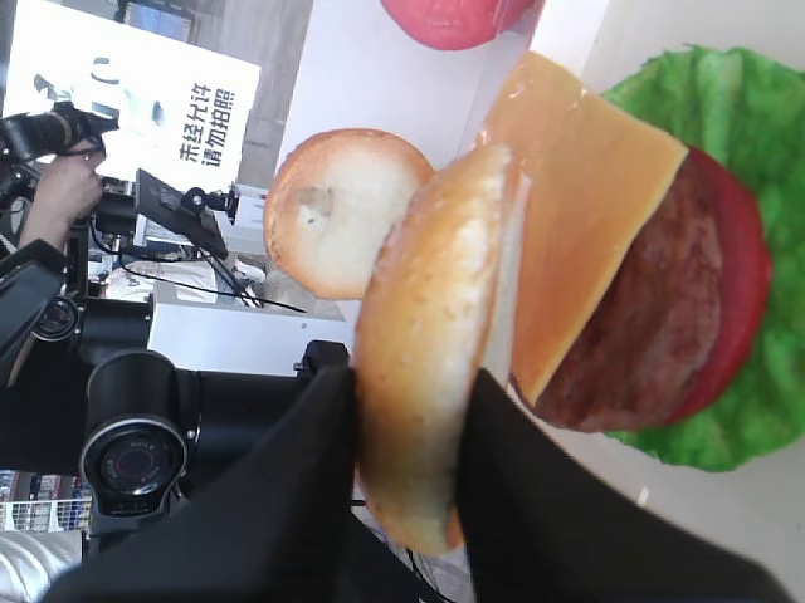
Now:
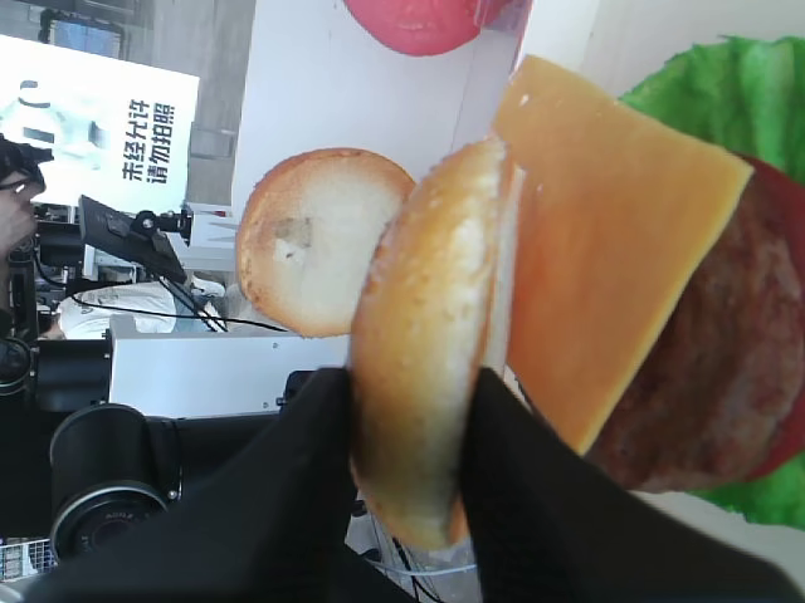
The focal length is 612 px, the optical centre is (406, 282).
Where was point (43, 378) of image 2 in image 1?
[87, 333]
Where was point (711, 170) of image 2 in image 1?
[654, 153]
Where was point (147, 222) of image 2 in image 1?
[197, 199]
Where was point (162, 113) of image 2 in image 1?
[223, 99]
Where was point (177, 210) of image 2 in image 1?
[226, 190]
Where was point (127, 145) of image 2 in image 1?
[187, 126]
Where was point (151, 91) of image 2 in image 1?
[214, 76]
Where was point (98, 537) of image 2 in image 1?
[122, 462]
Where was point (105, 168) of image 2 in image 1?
[164, 147]
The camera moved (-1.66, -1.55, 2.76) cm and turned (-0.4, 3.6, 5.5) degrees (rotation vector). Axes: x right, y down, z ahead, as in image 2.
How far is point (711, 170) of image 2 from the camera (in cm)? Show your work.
Same point in image 1: (654, 153)
Lens distortion: small
Without the rotation = (654, 153) rotated by (0.4, -3.6, -5.5) degrees = (597, 131)
Parallax in x = 597 - 711 = -114 px
Pixels from centre = 597 - 406 = 191 px
Depth = (focal length * move right - pixels from centre * move ahead) / parallax = (612 * (-1.66) - 191 * 2.76) / (-114) = (-1015.92 - 527.16) / (-114) = -1543.08 / (-114) = 13.5 cm
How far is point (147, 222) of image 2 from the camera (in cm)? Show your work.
Same point in image 1: (197, 199)
Lens distortion: small
Without the rotation = (197, 199) rotated by (0.4, -3.6, -5.5) degrees = (145, 215)
Parallax in y = 215 - 222 = -7 px, too small to triangulate
Depth ≈ 103.9 cm
